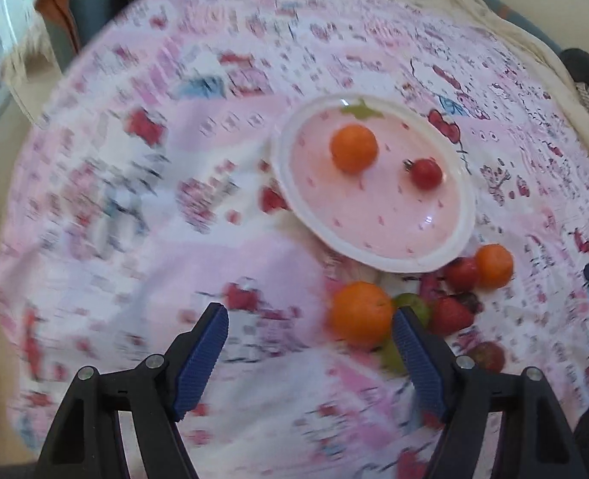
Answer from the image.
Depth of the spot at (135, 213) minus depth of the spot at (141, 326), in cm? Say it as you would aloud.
Four centimetres.
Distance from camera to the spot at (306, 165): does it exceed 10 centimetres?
Yes.
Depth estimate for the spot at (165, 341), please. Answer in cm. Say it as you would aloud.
Fourteen centimetres.
